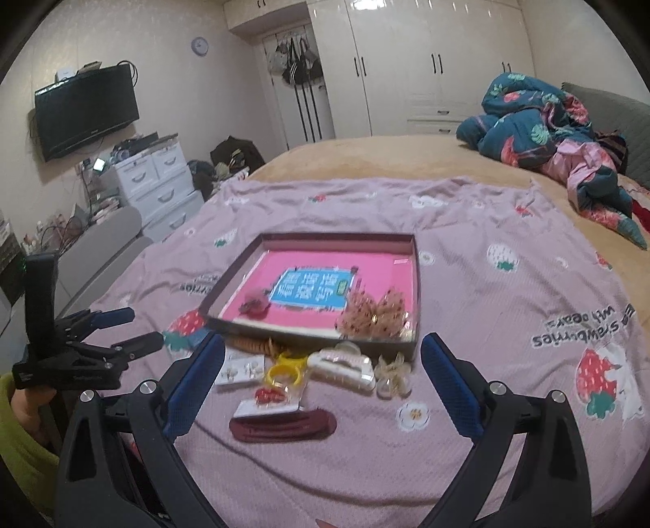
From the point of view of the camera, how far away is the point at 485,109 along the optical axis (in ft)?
3.124

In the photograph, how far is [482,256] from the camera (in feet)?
1.183

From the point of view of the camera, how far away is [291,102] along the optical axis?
2.844 meters

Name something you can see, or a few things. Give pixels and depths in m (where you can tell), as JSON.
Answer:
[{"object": "rumpled teal floral quilt", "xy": [540, 121]}, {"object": "white earring card", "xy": [240, 370], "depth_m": 0.274}, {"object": "shallow pink-lined box", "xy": [415, 259], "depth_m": 0.368}, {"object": "pink strawberry-print blanket", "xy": [488, 251], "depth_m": 0.368}, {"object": "red hair accessory", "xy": [255, 304], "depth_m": 0.351}, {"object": "wall-mounted TV", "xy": [85, 109]}]

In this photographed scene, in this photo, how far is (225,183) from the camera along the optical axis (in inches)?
66.28

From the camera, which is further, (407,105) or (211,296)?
(407,105)

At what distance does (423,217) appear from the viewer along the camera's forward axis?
19.52 inches

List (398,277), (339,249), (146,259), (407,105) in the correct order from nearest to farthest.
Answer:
(398,277)
(339,249)
(146,259)
(407,105)

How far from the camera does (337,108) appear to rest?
7.498 ft

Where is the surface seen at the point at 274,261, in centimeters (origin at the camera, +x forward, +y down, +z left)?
(47.2, -1.0, 9.2)

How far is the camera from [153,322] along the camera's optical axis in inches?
14.51

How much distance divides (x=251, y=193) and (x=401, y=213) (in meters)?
0.519

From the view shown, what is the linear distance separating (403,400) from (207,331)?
0.273 m

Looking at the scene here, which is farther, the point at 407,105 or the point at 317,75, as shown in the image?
the point at 317,75

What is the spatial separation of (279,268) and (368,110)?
97.54 inches

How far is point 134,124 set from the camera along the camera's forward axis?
121.1 centimetres

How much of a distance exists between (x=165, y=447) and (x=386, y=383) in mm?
226

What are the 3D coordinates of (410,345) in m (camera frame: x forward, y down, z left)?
(0.247, 0.084, -0.093)
